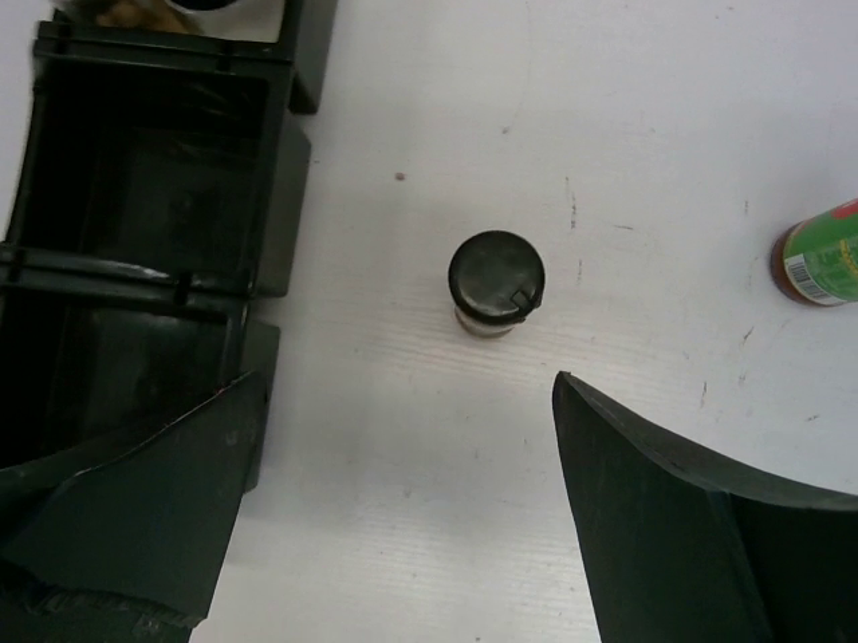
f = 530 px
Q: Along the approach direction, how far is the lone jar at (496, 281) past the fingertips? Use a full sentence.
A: The forward distance from the fingertips along the tool axis to the lone jar at (496, 281) is 7.5 cm.
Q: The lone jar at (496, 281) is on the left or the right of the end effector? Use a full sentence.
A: In the photo, the lone jar at (496, 281) is found to the right of the gripper.
